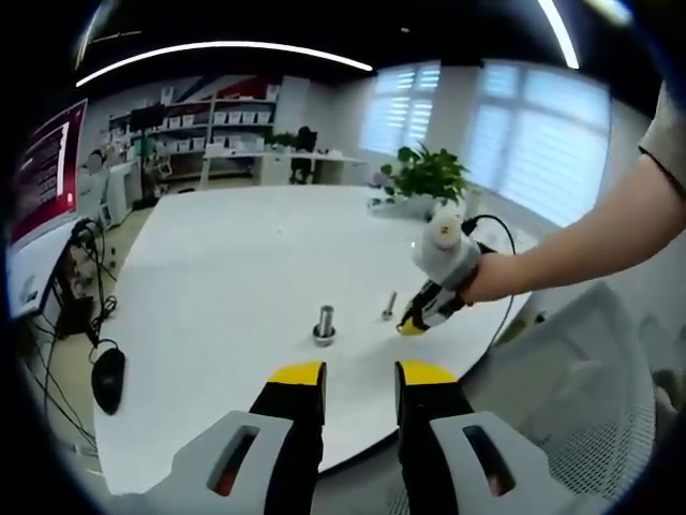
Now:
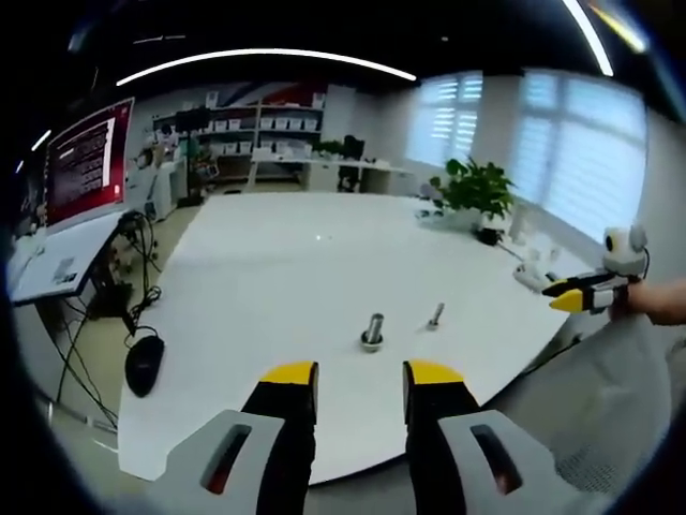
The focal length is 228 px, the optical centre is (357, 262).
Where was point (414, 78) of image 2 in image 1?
[370, 69]
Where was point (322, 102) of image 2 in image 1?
[276, 94]
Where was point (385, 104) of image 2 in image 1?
[339, 95]
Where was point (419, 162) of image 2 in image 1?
[372, 151]
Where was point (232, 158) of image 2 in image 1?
[185, 155]
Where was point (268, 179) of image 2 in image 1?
[221, 175]
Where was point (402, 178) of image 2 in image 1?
[355, 168]
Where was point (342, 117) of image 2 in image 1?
[295, 109]
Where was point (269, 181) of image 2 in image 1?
[222, 178]
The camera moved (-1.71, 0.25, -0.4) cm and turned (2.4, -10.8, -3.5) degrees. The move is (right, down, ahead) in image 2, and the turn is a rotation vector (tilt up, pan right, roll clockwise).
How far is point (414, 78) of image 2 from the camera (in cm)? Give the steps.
Same point in image 1: (370, 69)
Lens distortion: too large to triangulate
Depth: about 347.7 cm
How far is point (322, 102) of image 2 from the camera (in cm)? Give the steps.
Same point in image 1: (276, 94)
Lens distortion: too large to triangulate
Depth: about 432.1 cm
